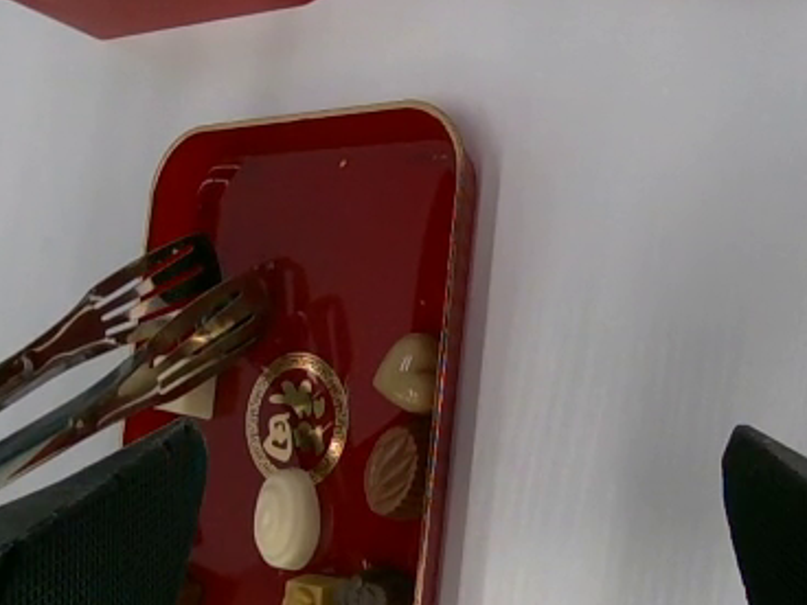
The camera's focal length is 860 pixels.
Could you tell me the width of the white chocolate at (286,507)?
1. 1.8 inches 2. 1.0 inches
2

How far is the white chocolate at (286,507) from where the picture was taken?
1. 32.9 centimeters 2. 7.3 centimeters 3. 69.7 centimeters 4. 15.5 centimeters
1

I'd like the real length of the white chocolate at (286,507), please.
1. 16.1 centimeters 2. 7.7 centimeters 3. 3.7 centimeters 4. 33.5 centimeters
3

